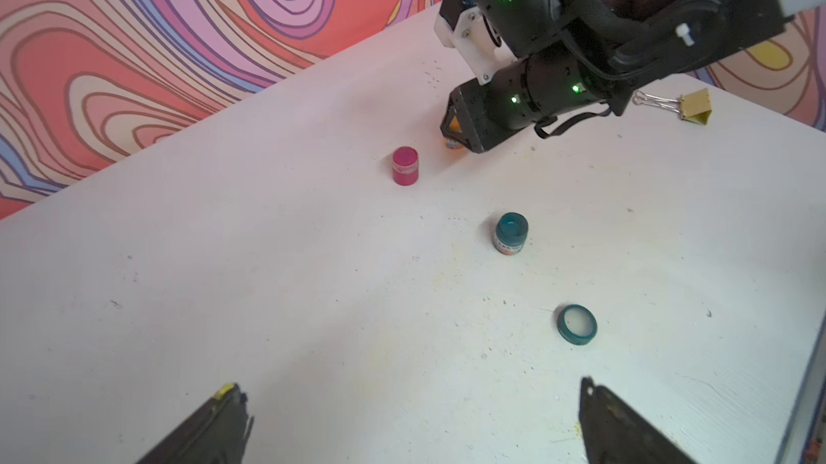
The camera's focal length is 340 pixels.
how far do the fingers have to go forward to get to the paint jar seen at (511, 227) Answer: About 25 cm.
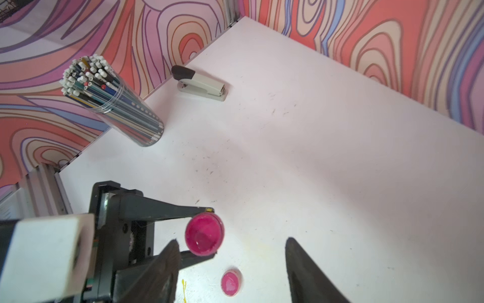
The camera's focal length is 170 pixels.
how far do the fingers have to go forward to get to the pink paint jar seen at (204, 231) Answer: About 3 cm.
